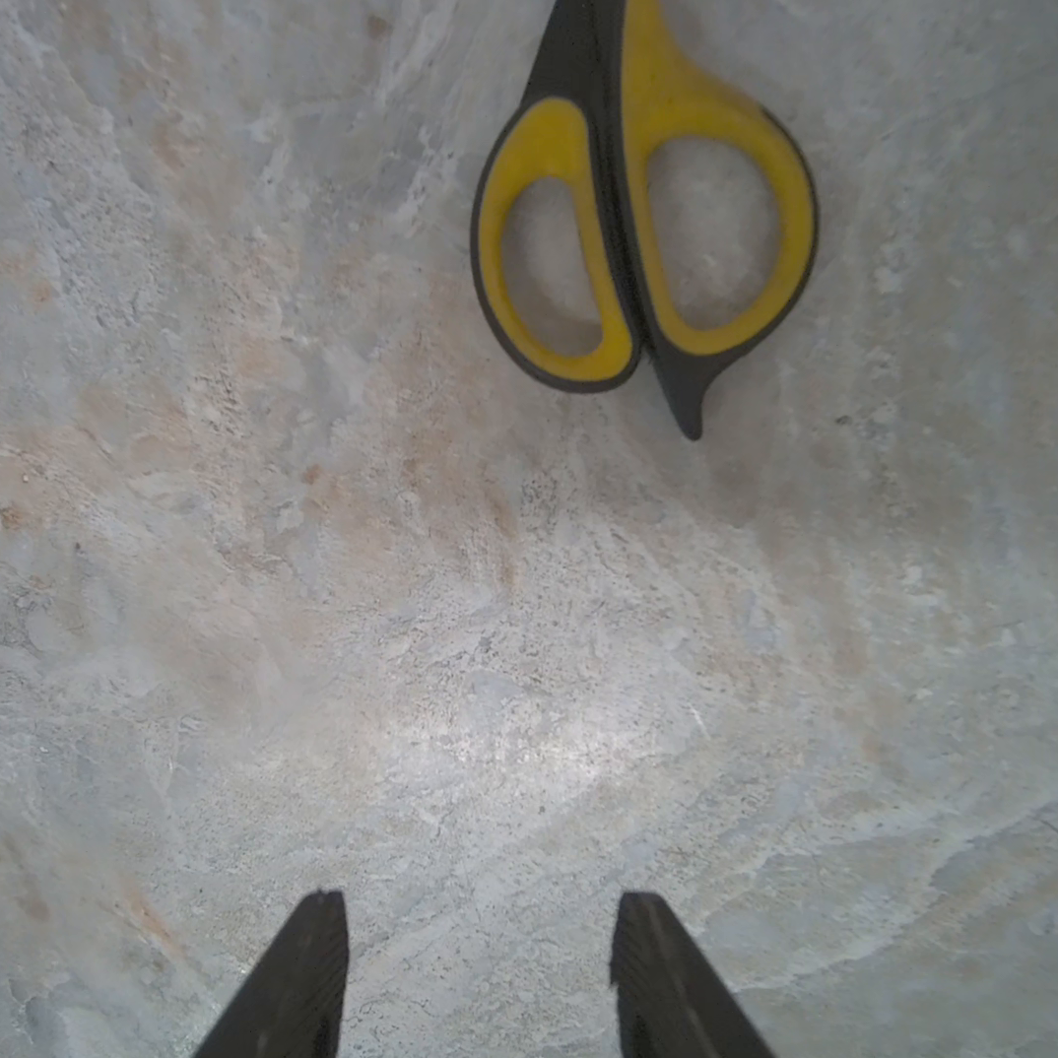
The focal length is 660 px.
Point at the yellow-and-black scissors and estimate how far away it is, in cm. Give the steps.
Pixel: (616, 96)
Edges: (512, 118), (817, 229)
Span in pixels = sqrt((817 - 512)^2 + (229 - 118)^2) = 325 px
True span: about 6.4 cm
Depth = focal length * true span / span in pixels = 660 * 6.4 / 325 = 13.0 cm
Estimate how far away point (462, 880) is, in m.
0.186
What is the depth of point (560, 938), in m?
0.184
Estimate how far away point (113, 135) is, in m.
0.160
